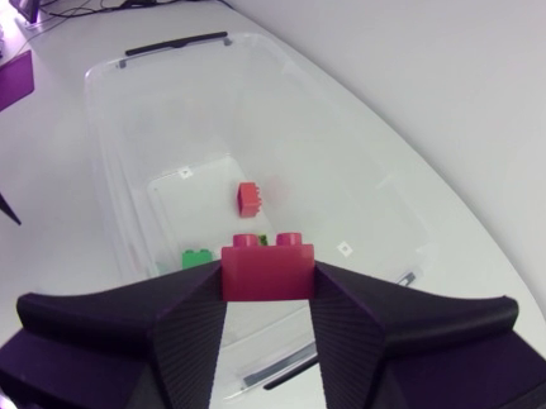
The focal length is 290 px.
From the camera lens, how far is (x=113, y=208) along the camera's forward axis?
14.7cm

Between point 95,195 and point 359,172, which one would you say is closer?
point 359,172

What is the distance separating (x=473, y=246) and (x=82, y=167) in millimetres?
629

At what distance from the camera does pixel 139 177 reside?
34.4 centimetres

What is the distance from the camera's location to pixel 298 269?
0.095 m

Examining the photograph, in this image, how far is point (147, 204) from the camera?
0.342 metres

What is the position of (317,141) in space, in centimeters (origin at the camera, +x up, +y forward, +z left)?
(5.5, 24.6, -3.9)

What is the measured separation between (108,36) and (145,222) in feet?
1.757

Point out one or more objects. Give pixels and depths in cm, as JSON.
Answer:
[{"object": "red brick", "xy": [267, 262], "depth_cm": 9.5}, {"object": "container", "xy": [119, 117], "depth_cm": 25.4}]

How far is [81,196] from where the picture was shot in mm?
326

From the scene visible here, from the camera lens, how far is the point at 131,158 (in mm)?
308

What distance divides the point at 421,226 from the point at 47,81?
0.681 metres

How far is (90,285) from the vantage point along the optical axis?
27.6cm

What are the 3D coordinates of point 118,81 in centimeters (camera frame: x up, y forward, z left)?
(11.5, 22.8, 14.8)

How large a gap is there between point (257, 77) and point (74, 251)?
0.984ft

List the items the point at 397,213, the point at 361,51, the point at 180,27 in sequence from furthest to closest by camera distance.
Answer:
the point at 180,27, the point at 361,51, the point at 397,213

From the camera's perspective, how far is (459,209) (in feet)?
1.435

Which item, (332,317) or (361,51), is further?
(361,51)
